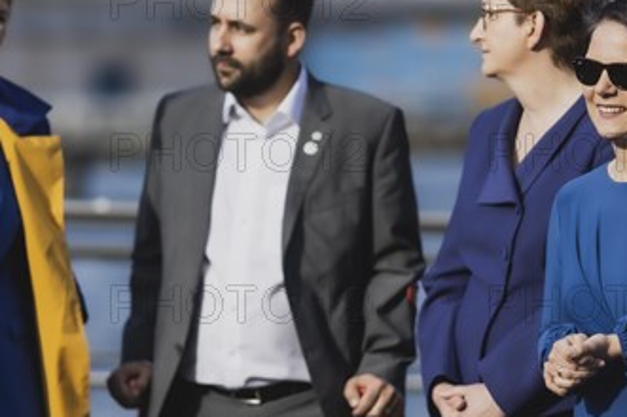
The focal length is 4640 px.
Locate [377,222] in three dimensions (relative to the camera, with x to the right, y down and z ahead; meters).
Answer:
(0.14, 0.03, 9.88)

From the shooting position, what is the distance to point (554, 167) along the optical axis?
893 centimetres

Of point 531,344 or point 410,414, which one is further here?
point 410,414

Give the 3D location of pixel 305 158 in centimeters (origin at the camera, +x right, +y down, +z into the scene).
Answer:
(-2, -11, 979)

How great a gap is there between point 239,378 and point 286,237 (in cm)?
31

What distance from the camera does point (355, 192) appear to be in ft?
32.4

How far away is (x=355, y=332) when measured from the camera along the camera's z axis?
32.3ft

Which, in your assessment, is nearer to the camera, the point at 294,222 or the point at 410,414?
the point at 294,222

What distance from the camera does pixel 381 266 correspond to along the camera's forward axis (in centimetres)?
987

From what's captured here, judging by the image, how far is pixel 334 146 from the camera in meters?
9.81

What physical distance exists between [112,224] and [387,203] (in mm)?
4735

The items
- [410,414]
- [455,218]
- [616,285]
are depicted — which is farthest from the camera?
[410,414]

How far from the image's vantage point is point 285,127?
987 centimetres

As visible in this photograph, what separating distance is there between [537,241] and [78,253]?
18.3 ft

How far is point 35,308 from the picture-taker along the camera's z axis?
9.37 m

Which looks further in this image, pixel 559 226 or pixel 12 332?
pixel 12 332

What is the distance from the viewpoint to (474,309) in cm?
909

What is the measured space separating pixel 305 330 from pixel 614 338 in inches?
83.4

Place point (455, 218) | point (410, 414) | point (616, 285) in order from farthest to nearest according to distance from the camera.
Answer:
point (410, 414) > point (455, 218) > point (616, 285)

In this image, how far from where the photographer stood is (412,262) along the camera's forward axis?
988 cm

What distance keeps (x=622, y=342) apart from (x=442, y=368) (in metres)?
1.61

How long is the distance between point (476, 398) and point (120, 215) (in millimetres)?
5450

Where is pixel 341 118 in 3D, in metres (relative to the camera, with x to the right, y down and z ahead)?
(0.06, -0.19, 9.88)
